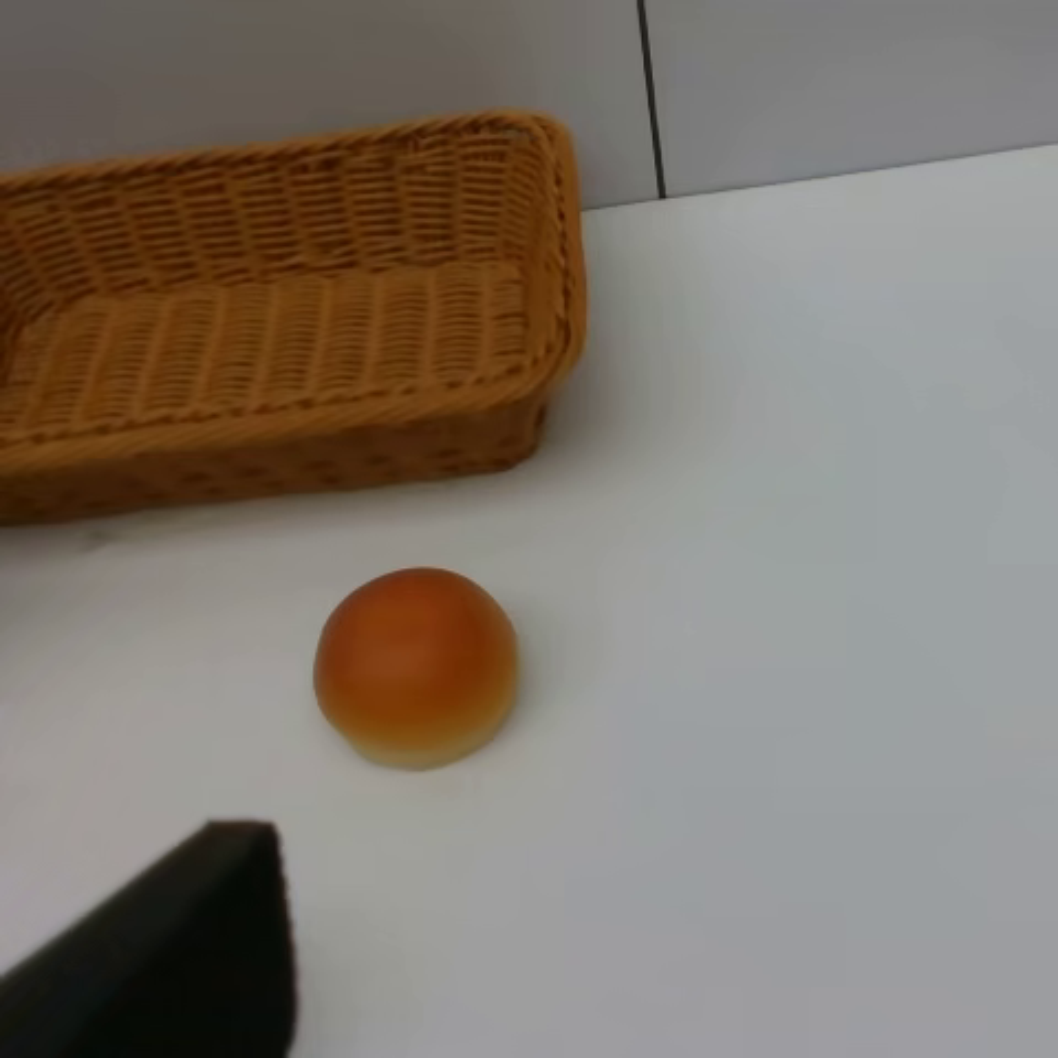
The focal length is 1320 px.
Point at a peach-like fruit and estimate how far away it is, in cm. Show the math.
Location: (415, 664)
Edges: (314, 667), (519, 667)
Apparent size = 519 - 314 = 205 px
True size ≈ 6.6 cm
Depth = focal length · true size / apparent size = 1320 · 6.6 / 205 = 42.5 cm
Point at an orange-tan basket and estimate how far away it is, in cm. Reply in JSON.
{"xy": [265, 309], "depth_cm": 61.4}
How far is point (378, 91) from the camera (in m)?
0.60
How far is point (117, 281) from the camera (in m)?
0.62
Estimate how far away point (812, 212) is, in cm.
64.7
